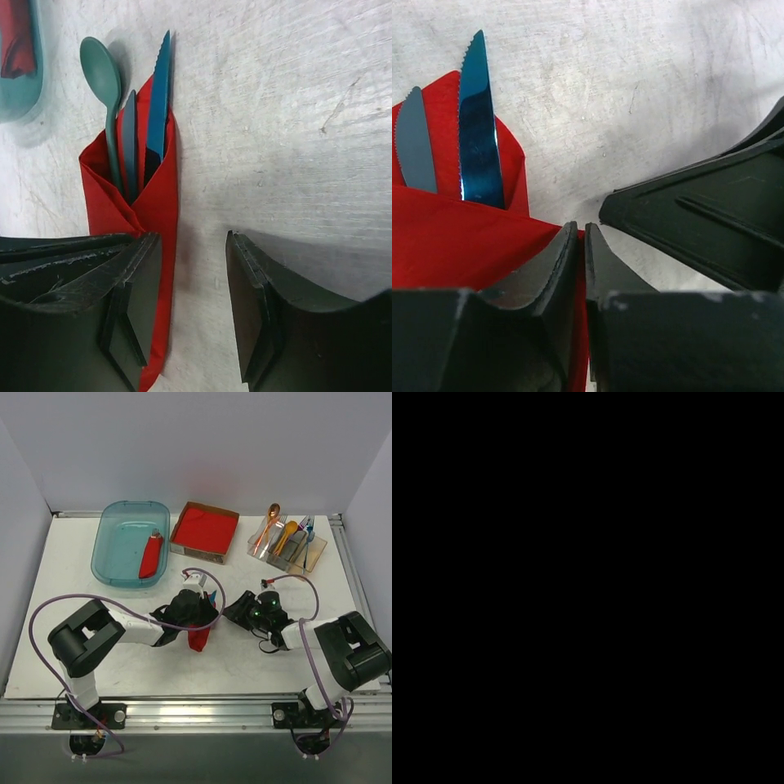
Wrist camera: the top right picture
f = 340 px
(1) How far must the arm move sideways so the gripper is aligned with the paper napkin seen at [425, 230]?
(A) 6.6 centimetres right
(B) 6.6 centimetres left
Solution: (B)
